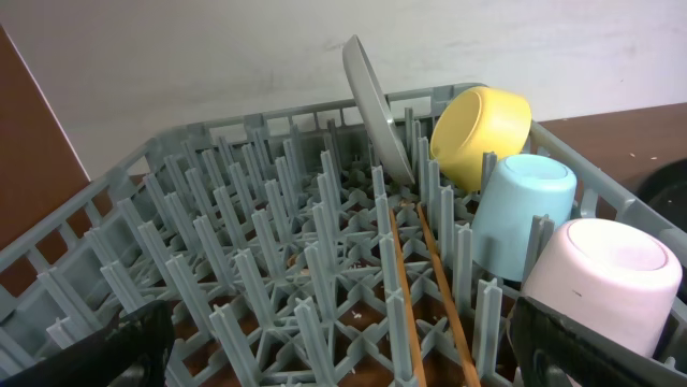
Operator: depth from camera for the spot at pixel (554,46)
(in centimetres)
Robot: ~53.8 cm
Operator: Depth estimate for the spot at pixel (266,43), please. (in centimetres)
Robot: ~55.0 cm
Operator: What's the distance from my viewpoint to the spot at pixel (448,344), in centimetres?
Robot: ~25.2 cm
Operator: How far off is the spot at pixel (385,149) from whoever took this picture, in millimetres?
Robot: ~346 mm
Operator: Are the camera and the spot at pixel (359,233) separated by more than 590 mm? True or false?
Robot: false
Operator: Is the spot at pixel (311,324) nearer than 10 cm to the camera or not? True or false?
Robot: false
